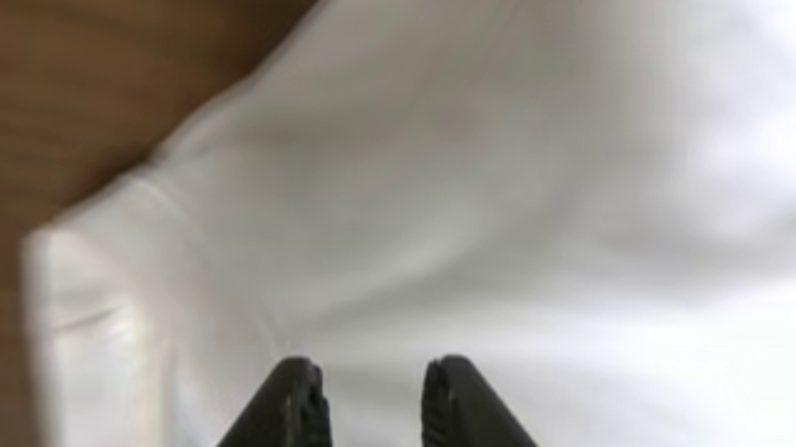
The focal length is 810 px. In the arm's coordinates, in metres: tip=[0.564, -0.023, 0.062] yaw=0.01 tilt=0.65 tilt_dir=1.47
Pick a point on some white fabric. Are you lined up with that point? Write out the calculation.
White fabric: pixel (693, 145)
Going straight down, the gripper lands at: (341, 344)
Offset right in the picture ≈ 0.075 m
Offset up in the picture ≈ 0.042 m
Picture right, in the arm's axes = (cos(yaw), sin(yaw)) = (cos(0.01), sin(0.01)) = (1.000, 0.010)
Picture up, in the arm's axes = (-sin(yaw), cos(yaw)) = (-0.010, 1.000)
Move = offset right * picture right + offset up * picture up = 0.075 * (1.000, 0.010) + 0.042 * (-0.010, 1.000) = (0.075, 0.043) m
Goal = tip + move = (0.564, -0.023) + (0.075, 0.043) = (0.639, 0.020) m
Distance to move = sqrt(0.075^2 + 0.043^2) = 0.086 m
Lined up (within 0.02 m)? 0.086 >= 0.02, so no
